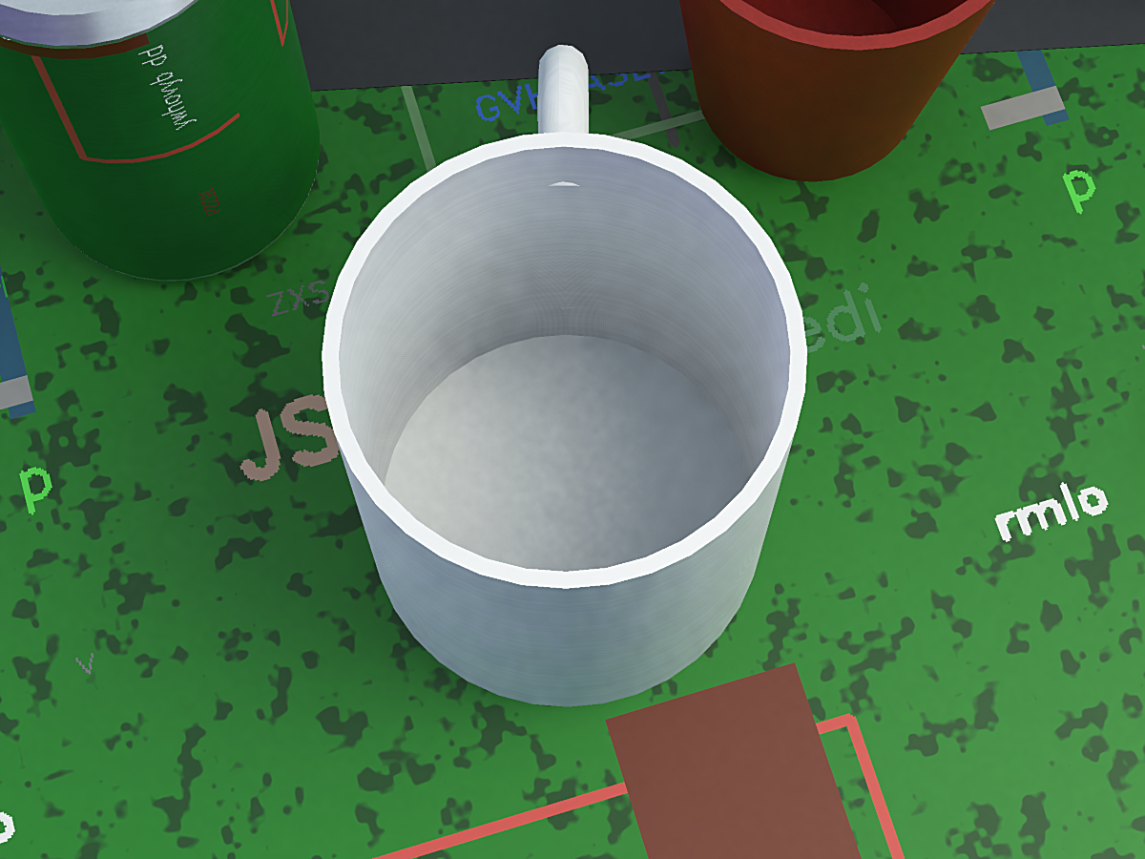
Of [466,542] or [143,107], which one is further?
[466,542]

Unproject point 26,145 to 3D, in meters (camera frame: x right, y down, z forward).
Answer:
(-0.112, -0.058, 0.477)

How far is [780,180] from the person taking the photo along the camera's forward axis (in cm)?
54.1

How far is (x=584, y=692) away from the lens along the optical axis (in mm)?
490

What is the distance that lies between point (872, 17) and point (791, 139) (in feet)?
0.179

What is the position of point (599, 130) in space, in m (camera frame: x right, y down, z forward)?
(0.006, -0.070, 0.545)

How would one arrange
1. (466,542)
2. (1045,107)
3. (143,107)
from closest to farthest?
(143,107)
(466,542)
(1045,107)

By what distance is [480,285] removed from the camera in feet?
1.591

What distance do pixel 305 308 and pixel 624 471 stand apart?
0.272ft

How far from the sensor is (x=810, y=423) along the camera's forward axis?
1.714ft

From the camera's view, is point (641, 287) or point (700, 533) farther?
point (641, 287)

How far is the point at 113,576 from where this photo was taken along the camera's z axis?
51.2cm

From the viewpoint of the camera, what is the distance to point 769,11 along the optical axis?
550mm

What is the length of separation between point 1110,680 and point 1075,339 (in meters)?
0.079

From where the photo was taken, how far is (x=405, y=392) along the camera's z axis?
50.3 centimetres

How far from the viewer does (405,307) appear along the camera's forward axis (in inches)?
18.33

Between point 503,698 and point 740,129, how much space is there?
13.7 centimetres
